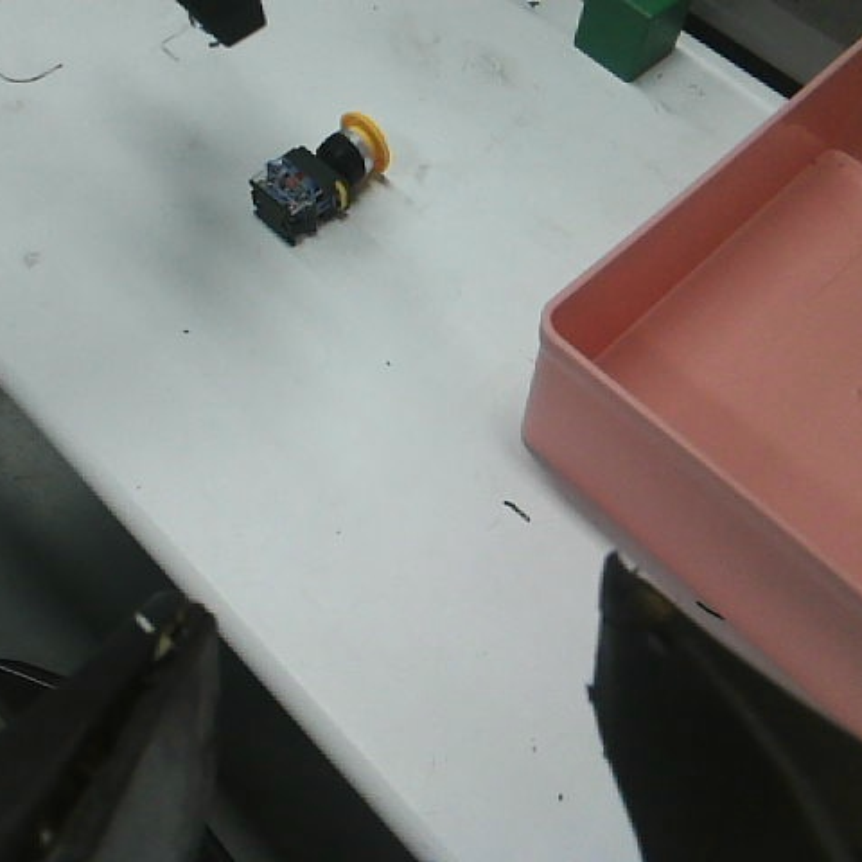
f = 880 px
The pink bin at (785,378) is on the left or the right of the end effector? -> right
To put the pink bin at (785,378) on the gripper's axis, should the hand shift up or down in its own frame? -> down
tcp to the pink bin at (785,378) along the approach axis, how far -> roughly 34.9 cm
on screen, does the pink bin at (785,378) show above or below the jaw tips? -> above
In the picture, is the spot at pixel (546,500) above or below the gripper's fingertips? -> above
